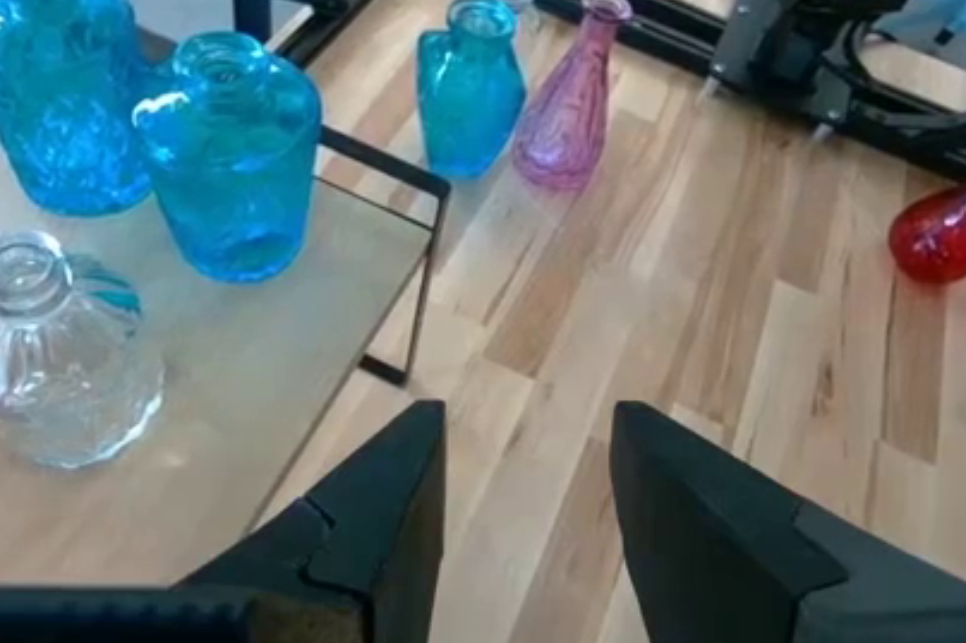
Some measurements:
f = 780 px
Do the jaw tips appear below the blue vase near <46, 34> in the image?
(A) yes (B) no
A
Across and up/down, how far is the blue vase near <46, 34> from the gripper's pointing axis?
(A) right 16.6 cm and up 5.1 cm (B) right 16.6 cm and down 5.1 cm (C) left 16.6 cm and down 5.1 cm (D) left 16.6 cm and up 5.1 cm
D
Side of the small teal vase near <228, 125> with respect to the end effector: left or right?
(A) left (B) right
A
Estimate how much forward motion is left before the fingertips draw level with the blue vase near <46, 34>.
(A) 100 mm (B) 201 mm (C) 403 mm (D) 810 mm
B
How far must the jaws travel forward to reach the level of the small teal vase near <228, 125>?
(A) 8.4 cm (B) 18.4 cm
B
